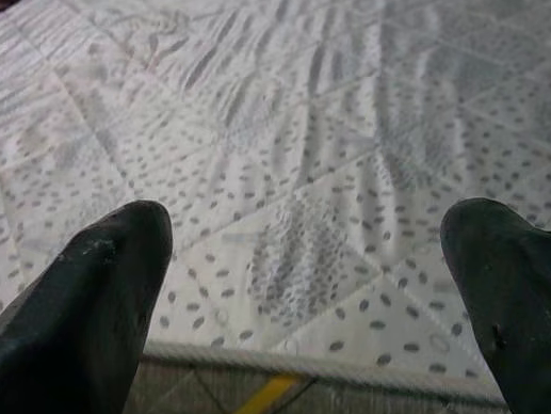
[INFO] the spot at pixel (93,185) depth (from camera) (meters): 0.379
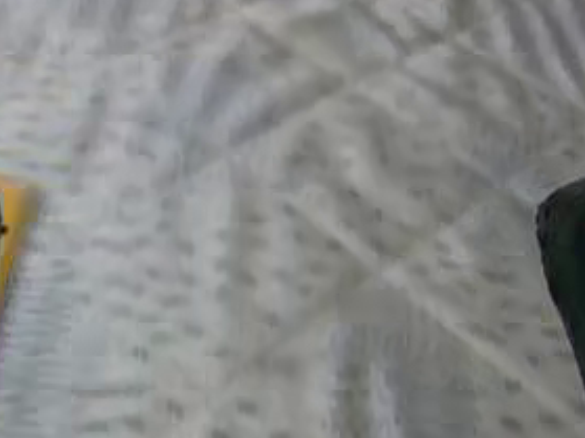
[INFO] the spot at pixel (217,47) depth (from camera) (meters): 0.479
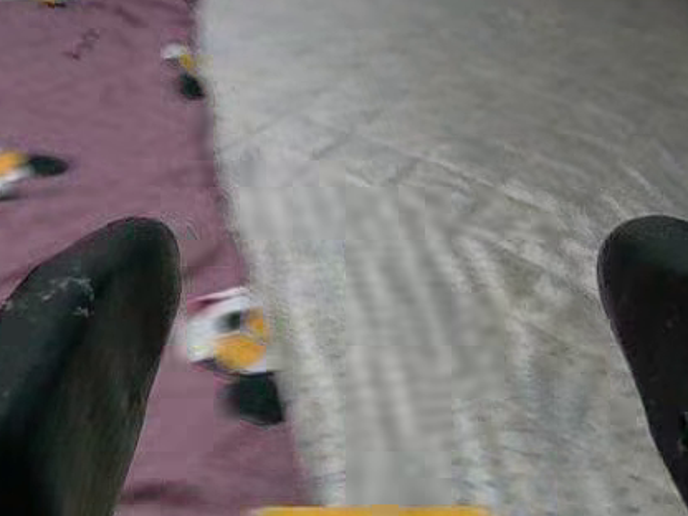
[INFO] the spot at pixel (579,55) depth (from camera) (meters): 1.071
